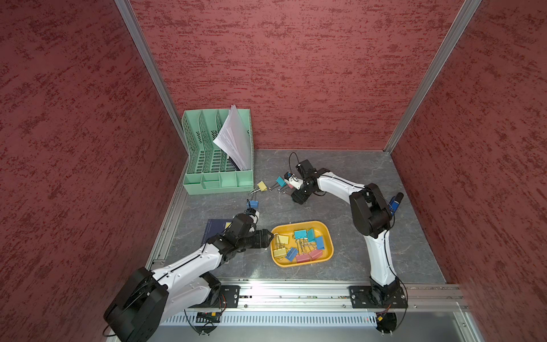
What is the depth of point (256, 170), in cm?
113.9
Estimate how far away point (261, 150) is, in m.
1.24
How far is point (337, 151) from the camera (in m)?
1.24
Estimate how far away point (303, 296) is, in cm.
77.1
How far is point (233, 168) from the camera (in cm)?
99.9
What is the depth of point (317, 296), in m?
0.76
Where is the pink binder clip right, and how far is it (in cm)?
(316, 254), 83.1 cm
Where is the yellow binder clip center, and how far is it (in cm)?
(278, 252), 83.5 cm
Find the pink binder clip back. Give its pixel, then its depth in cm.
(305, 257), 84.5 cm
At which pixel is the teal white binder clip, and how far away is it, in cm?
(298, 234), 89.1 cm
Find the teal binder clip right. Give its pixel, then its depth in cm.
(311, 232), 88.6 cm
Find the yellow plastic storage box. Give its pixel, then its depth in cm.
(301, 244), 87.8 cm
